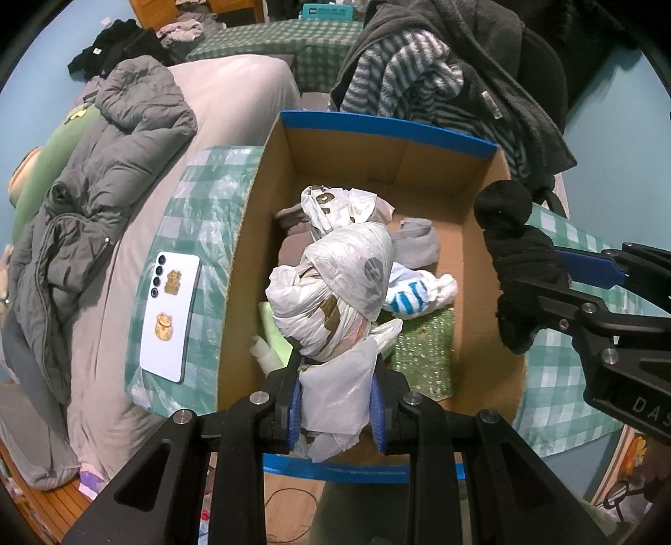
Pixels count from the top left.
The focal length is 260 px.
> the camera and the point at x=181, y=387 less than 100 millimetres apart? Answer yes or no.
no
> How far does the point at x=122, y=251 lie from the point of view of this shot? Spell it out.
five hundred sixty-one millimetres
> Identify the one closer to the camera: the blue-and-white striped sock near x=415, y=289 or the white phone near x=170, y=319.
the blue-and-white striped sock
